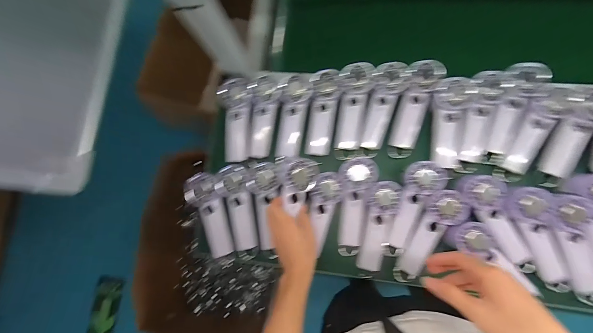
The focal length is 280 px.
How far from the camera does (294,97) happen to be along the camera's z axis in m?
0.589

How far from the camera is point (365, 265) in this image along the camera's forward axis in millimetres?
544

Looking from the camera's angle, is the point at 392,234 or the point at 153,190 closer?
the point at 392,234

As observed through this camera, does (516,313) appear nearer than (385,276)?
Yes

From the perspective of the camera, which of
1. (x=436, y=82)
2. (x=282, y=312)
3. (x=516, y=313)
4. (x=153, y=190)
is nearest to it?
(x=516, y=313)

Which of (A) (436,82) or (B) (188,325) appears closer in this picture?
(A) (436,82)

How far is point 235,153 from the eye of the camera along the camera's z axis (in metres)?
0.625

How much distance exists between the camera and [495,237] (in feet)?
1.687

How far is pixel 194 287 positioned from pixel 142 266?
9.01 inches

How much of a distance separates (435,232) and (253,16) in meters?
0.746

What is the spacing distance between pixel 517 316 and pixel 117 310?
1691 millimetres

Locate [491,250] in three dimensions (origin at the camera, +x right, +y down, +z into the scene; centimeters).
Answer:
(35.1, 15.1, 50.0)

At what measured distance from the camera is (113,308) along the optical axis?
1379 millimetres

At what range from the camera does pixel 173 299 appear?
42.40 inches

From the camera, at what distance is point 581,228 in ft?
1.590

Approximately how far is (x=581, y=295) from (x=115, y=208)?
5.695 feet

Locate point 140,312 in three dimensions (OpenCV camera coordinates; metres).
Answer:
(-0.553, 0.520, 0.987)

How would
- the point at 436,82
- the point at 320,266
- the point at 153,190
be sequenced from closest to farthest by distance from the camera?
the point at 436,82 < the point at 320,266 < the point at 153,190

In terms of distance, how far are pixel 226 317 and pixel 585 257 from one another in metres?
1.090

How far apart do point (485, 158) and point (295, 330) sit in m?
0.478

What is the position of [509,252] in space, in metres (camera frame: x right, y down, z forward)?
(0.391, 0.157, 0.510)

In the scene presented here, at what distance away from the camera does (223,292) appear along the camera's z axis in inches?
43.36

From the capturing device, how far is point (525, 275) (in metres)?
0.507
